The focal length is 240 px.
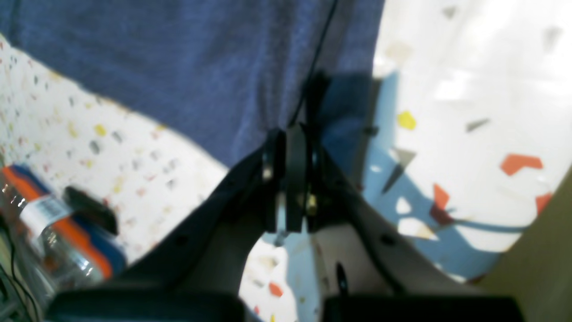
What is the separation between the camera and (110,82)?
0.170 meters

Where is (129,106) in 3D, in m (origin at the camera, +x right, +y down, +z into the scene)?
(-0.114, -0.040, 0.170)

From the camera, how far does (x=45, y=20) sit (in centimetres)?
17.8

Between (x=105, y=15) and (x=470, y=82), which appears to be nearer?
(x=470, y=82)

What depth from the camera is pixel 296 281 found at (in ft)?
0.516

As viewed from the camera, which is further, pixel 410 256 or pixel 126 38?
pixel 126 38

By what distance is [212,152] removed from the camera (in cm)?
14.5

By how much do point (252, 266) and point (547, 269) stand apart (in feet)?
0.501

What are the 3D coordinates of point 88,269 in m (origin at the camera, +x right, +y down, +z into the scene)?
(-0.197, 0.103, 0.234)

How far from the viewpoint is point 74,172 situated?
24.6 centimetres

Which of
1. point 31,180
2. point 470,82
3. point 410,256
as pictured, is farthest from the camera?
point 31,180

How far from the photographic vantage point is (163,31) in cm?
13.5

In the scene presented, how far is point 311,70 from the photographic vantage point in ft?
0.334

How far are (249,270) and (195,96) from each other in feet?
0.409

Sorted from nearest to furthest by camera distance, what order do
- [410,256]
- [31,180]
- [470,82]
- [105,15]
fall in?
[410,256], [470,82], [105,15], [31,180]

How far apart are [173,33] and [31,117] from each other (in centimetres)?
23.6

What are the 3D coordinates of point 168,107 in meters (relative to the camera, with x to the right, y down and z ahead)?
(-0.078, -0.035, 0.153)

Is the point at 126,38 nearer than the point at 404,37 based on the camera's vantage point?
No

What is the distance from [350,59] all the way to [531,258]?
0.335ft

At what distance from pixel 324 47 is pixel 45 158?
1.100 feet

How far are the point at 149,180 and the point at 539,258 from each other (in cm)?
23.1

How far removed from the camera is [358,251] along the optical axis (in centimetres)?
6.5

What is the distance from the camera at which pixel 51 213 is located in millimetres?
252
